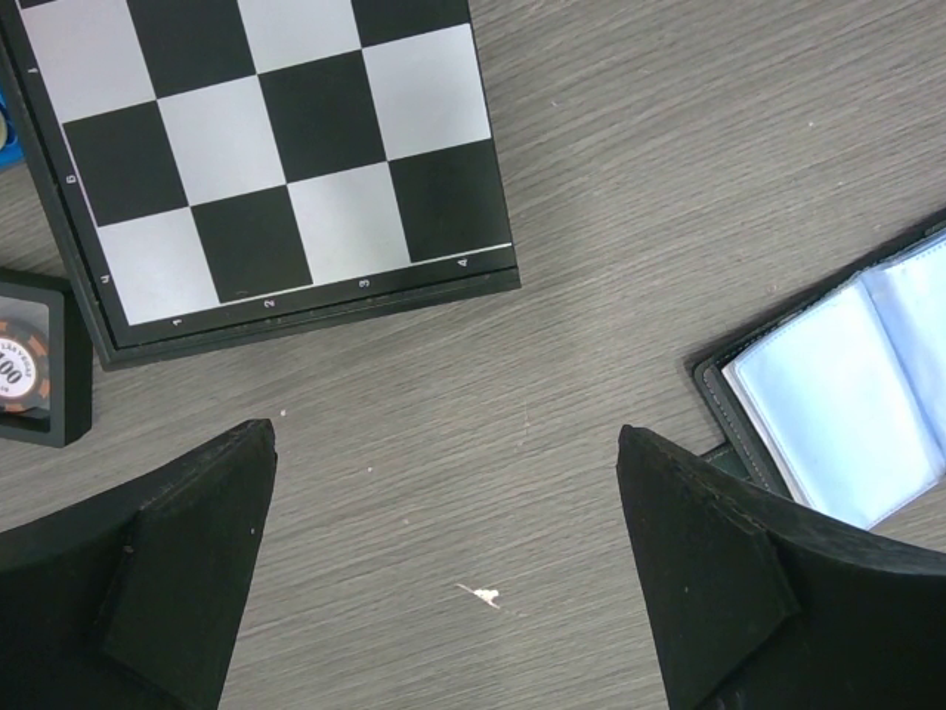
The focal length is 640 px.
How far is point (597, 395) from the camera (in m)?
0.273
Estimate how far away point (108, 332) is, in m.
0.234
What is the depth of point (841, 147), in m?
0.242
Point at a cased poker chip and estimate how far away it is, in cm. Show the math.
Pixel: (5, 354)
Opposite edges: (1, 319), (8, 412)
Size in the image = sqrt((8 - 1)**2 + (412 - 319)**2) = 93 px
Actual size ~ 4.1 cm
Distance from the camera = focal length * actual size / size in the image = 640 * 4.1 / 93 = 28.2 cm
